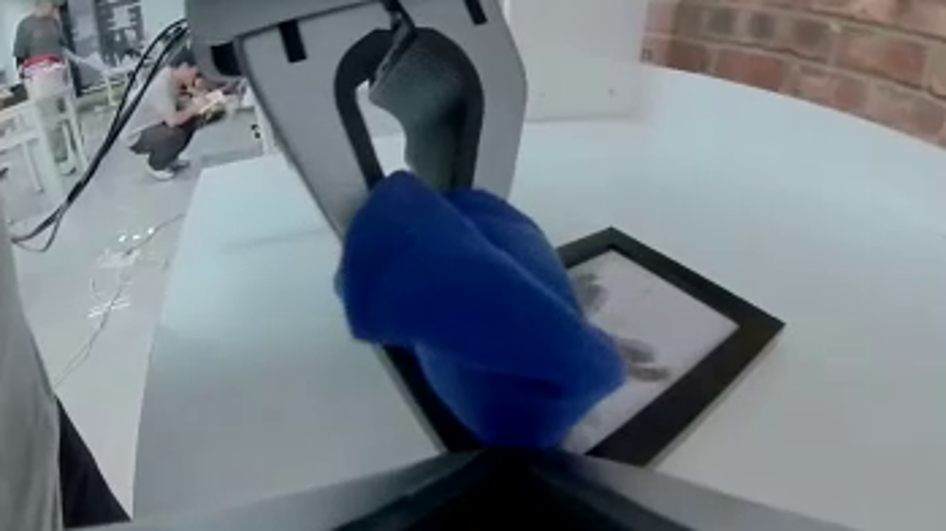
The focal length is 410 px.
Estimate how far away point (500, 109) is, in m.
0.147
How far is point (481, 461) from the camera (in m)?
0.103
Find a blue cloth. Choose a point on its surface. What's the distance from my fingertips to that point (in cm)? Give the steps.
Where the fingertips would meet: at (498, 432), depth ≈ 10.7 cm
Blue cloth: at (459, 280), depth ≈ 8.8 cm
Ahead = object depth − fingertip depth = 8.8 − 10.7 = -1.9 cm
Right of the fingertips ≈ -0.7 cm
Down from the fingertips ≈ -4.4 cm
Straight-line distance = √(ahead² + right² + down²) = √((-1.9)² + (-0.7)² + (-4.4)²) = 4.8 cm
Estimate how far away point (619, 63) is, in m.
0.578
